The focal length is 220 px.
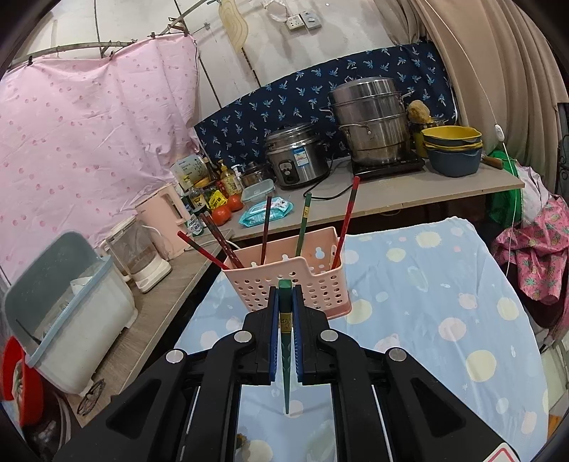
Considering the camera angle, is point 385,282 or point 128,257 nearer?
point 385,282

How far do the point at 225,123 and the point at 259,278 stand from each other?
1105 millimetres

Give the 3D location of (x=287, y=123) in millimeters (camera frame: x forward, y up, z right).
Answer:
(1040, 600, 6)

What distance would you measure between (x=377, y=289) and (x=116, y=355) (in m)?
0.623

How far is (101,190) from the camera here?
24.05 inches

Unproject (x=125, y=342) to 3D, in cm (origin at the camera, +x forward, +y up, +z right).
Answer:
(40.3, -26.4, -41.0)

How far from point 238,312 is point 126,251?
0.445 m

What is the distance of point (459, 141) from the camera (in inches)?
18.24

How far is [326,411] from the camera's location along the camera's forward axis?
22.6 cm

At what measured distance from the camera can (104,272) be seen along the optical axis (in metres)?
0.395

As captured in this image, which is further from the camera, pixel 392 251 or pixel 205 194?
pixel 205 194

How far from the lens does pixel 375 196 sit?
0.637 meters

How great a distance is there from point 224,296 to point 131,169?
0.722 metres

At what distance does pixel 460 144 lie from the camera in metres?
0.467

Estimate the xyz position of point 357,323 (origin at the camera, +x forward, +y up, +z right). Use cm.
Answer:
(33.5, -14.0, 11.9)

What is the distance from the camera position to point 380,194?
2.074ft

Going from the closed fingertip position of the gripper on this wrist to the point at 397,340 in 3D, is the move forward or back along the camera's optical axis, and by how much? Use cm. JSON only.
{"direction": "forward", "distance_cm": 14.8}

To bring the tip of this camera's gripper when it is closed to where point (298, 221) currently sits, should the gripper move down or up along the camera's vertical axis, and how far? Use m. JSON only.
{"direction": "up", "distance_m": 0.090}

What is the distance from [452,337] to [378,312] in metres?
0.138

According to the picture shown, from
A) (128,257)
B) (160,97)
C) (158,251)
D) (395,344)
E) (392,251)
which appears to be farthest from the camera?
(160,97)

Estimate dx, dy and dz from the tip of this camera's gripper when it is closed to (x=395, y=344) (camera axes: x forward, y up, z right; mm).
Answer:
(144, -121, 162)

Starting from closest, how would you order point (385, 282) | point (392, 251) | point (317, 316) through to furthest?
point (317, 316), point (385, 282), point (392, 251)

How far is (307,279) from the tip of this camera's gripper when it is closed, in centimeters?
19.9

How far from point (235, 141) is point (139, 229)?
0.794m

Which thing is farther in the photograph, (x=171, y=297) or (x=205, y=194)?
(x=205, y=194)

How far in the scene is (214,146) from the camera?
1218mm

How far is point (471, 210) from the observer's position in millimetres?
576
